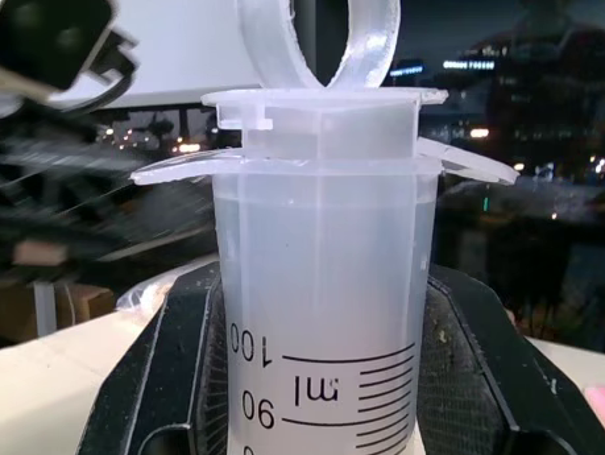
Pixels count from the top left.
### Could you check if the spot at (x=252, y=375) is closer to the camera than 1 in?
no

### is the spot at (x=299, y=157) further away than 5 in from cam
no

### What's the range from the camera to the spot at (x=369, y=446)? Reply in plain English.
The depth of the spot at (x=369, y=446) is 3 in.

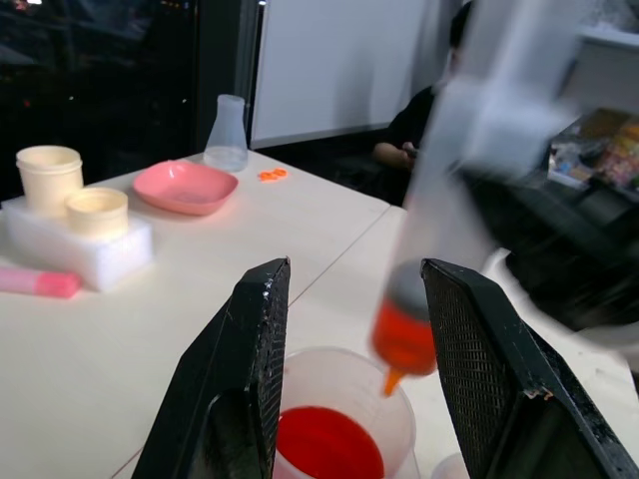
### Could you check if the spot at (x=87, y=40) is closer to the camera than 20 in?
no

### is the spot at (x=196, y=180) further away than 40 in from cam
no

### What's the range from the camera to the spot at (x=484, y=333)? Reply in plain English.
The depth of the spot at (x=484, y=333) is 3 in.

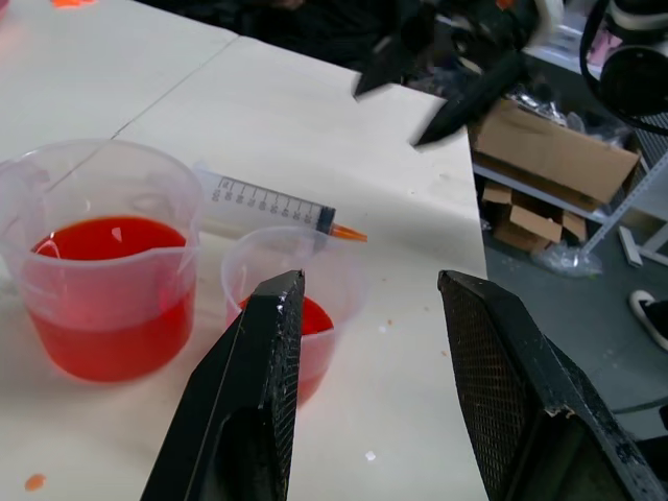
### Could you check if the spot at (x=186, y=207) is closer to the camera than 20 in?
yes

### is the spot at (x=93, y=360) further away than 20 in from cam
no

### What's the range from the camera to the spot at (x=471, y=429)? Reply in plain English.
The depth of the spot at (x=471, y=429) is 3 in.

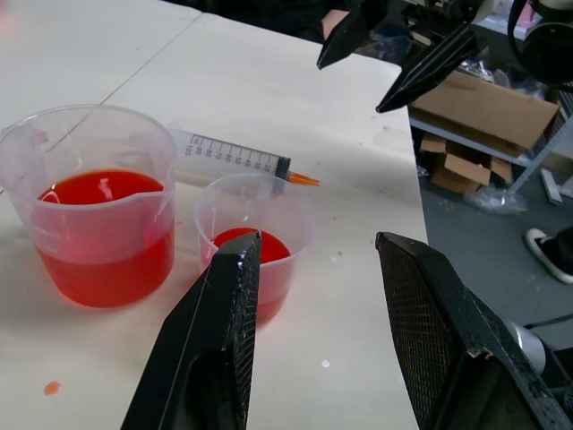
### Could you check if the spot at (x=73, y=296) is closer to the camera than 4.5 in?
no

### is the spot at (x=473, y=21) further away than 6 in from cam
yes

### What's the range from the camera to the spot at (x=450, y=55)? Reply in plain English.
The depth of the spot at (x=450, y=55) is 9 in.

